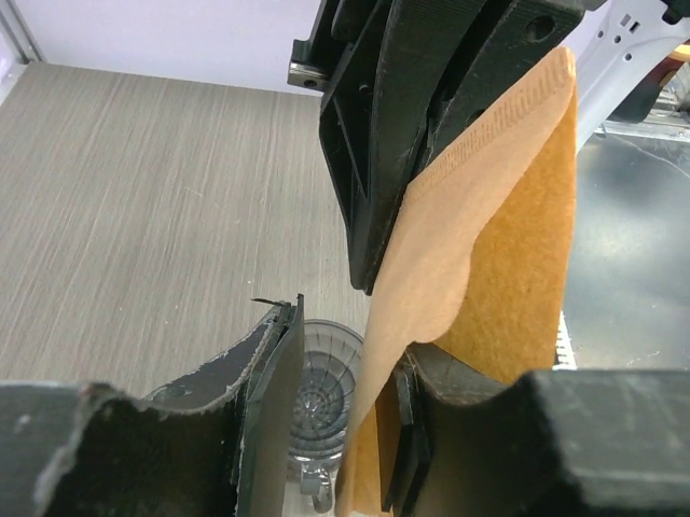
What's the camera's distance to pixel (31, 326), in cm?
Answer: About 47.6 cm
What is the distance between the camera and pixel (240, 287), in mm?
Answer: About 533 mm
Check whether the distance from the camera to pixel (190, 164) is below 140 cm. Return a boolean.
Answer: True
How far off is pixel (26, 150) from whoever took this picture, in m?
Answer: About 0.600 m
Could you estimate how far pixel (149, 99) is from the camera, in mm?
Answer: About 683 mm
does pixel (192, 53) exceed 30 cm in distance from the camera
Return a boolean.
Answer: True
